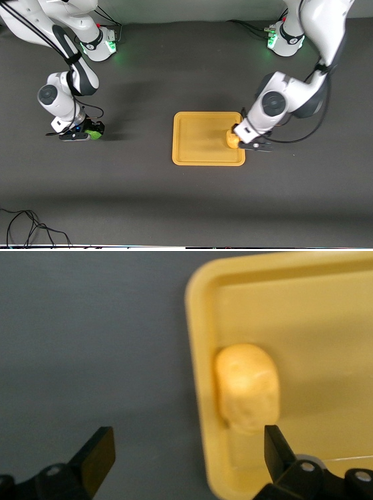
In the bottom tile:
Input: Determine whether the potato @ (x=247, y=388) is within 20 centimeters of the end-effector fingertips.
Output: yes
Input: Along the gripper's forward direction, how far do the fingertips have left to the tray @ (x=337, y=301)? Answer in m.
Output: That'd be 0.107 meters.
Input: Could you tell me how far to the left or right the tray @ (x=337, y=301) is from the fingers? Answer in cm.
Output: That's 14.4 centimeters right.
